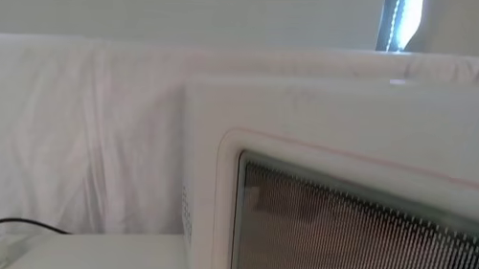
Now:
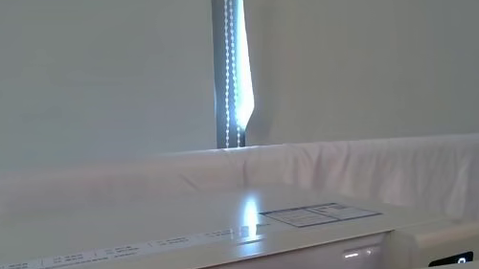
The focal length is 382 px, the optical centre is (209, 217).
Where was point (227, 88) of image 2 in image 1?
[397, 5]
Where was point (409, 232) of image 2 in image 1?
out of view
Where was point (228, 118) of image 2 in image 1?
[390, 35]
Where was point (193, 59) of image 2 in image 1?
out of view
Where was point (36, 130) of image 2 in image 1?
[225, 28]
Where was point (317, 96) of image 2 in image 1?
out of view
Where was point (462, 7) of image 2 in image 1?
out of view
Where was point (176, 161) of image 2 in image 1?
[350, 56]
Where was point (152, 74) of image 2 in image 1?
out of view
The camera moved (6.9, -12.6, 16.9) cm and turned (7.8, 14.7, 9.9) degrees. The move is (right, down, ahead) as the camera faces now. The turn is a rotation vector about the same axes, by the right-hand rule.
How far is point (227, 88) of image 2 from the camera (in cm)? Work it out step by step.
In image 1: (397, 5)
Lens distortion: small
With the camera's turn undone = (397, 5) rotated by (-7.8, -14.7, -9.9) degrees = (251, 64)
Disparity in x = 251 − 227 = 24 px
Pixels from centre = 251 − 209 = 42 px
Depth = (focal length × move right − pixels from centre × move ahead) / disparity = (382 × 6.9 − 42 × 16.9) / 24 = (2635.8 − 709.8) / 24 = 1926 / 24 = 80.2 cm
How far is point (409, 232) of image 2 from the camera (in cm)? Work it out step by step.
In image 1: out of view, so can't triangulate
Estimated depth ≈ 28.0 cm
